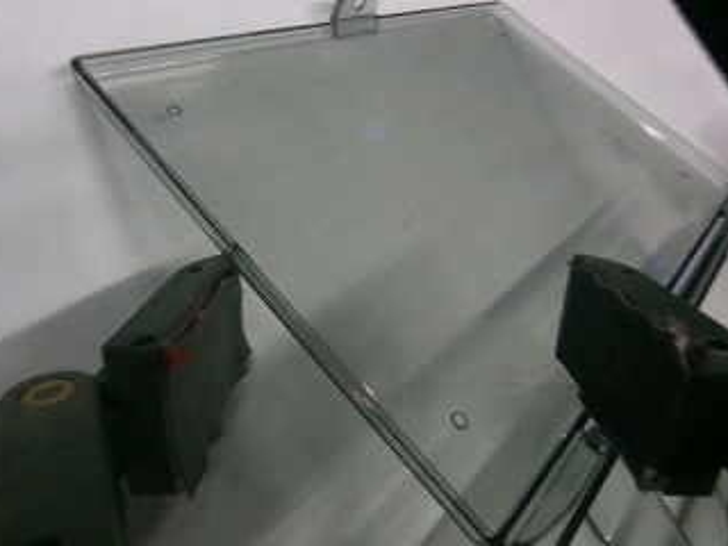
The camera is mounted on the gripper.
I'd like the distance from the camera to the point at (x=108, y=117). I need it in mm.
Approx. 110 mm
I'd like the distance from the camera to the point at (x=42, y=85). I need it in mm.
Approx. 105 mm
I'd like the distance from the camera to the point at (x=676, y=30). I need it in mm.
Approx. 369 mm
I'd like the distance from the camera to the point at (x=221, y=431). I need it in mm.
Approx. 100 mm
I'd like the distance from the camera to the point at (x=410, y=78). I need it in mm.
Approx. 174 mm
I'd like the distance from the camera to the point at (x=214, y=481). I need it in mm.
Approx. 97 mm
